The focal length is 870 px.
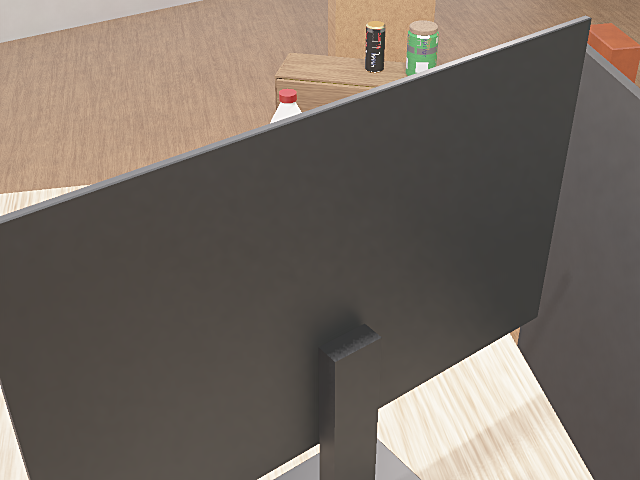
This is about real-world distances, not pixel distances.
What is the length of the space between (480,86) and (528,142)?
11.4 centimetres

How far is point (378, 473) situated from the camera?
1017 mm

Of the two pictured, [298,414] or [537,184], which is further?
[537,184]

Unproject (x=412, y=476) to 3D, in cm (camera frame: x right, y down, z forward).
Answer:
(10.8, 27.6, 101.3)

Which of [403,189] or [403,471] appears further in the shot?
[403,471]

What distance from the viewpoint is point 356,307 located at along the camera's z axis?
2.647 ft

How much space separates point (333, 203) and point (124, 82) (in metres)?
3.04

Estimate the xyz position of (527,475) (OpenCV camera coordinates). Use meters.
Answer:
(0.246, 0.279, 1.026)

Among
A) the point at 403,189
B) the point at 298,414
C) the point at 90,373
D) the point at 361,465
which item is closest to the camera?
the point at 90,373

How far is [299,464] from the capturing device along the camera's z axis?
1.03m

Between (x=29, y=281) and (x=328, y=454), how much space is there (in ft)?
1.31

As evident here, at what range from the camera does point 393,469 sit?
1021 mm

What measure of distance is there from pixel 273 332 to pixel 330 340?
76 mm

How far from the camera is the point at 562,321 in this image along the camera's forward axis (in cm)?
177.9

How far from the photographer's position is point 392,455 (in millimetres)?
1039

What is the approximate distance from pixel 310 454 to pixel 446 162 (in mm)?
443

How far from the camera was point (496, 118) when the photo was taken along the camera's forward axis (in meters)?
0.80

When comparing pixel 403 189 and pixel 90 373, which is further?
pixel 403 189

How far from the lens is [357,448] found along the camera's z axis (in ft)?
2.86

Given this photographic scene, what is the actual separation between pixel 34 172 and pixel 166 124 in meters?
0.54

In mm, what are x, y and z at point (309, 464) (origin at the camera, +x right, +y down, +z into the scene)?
(-12, 266, 1028)

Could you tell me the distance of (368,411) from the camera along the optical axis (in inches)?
33.58

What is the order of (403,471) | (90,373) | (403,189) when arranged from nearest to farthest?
(90,373), (403,189), (403,471)
